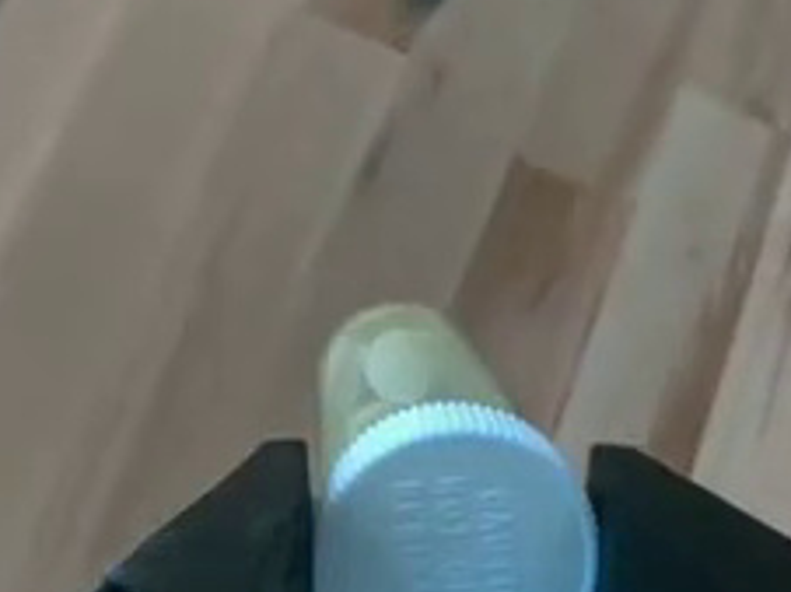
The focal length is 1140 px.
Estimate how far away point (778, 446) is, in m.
0.358
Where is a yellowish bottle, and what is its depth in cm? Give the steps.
Position in the image: (453, 506)
Endpoints: (323, 502), (586, 502)
Apparent size = 586 - 323 = 263 px
Physical size: about 2.2 cm
Depth = focal length * physical size / apparent size = 1140 * 2.2 / 263 = 9.5 cm
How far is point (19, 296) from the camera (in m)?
0.342
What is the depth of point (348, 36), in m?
0.376
